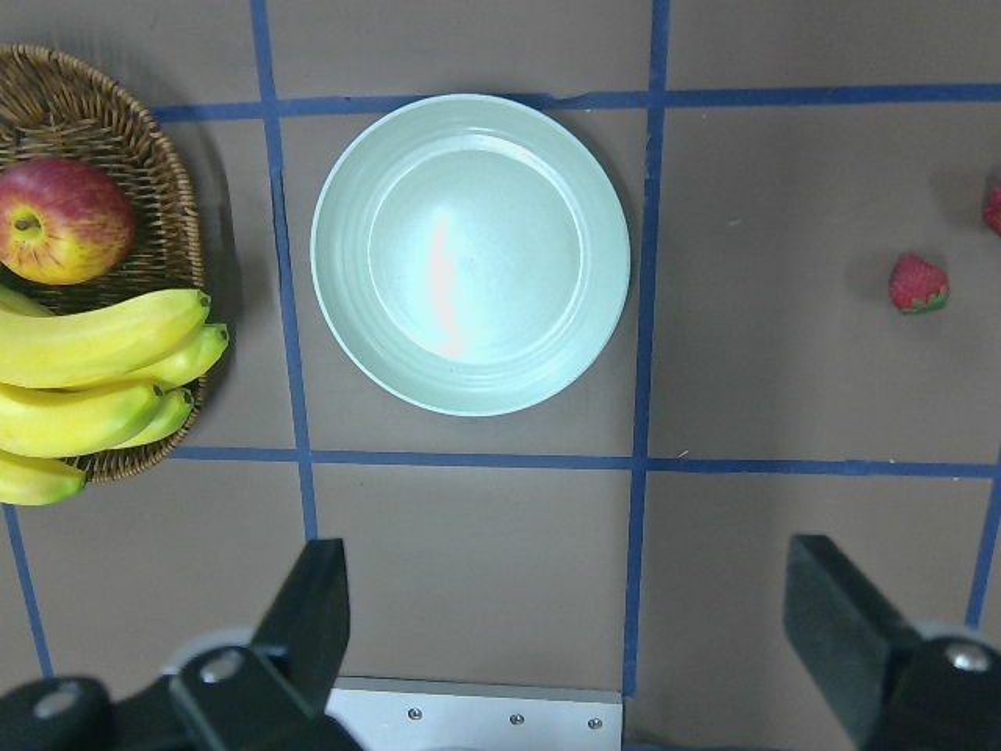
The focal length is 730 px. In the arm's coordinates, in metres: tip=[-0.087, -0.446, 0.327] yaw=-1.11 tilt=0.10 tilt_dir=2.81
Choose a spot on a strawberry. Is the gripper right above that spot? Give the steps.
Strawberry: pixel (918, 285)
Where the gripper would land: (578, 296)
Error right in the picture ~ 0.200 m
Error up in the picture ~ 0.009 m
Picture right, in the arm's axes = (cos(yaw), sin(yaw)) = (cos(-1.11), sin(-1.11)) = (0.445, -0.896)
Picture up, in the arm's axes = (-sin(yaw), cos(yaw)) = (0.896, 0.445)
Move = error right * picture right + error up * picture up = 0.200 * (0.445, -0.896) + 0.009 * (0.896, 0.445) = (0.097, -0.175) m
Target = tip + move = (-0.087, -0.446) + (0.097, -0.175) = (0.010, -0.621) m
Distance to move = sqrt(0.097**2 + (-0.175)**2) = 0.200 m
Lined up (within 0.02 m)? 0.200 >= 0.02, so no
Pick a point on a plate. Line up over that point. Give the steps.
Plate: pixel (471, 235)
Where the gripper would land: (578, 296)
Error right in the picture ~ -0.068 m
Error up in the picture ~ 0.038 m
Picture right, in the arm's axes = (cos(yaw), sin(yaw)) = (cos(-1.11), sin(-1.11)) = (0.445, -0.896)
Picture up, in the arm's axes = (-sin(yaw), cos(yaw)) = (0.896, 0.445)
Move = error right * picture right + error up * picture up = -0.068 * (0.445, -0.896) + 0.038 * (0.896, 0.445) = (0.004, 0.078) m
Target = tip + move = (-0.087, -0.446) + (0.004, 0.078) = (-0.083, -0.368) m
Distance to move = sqrt(0.004**2 + 0.078**2) = 0.078 m
Lined up to begin with (within 0.02 m)? 0.078 >= 0.02, so no
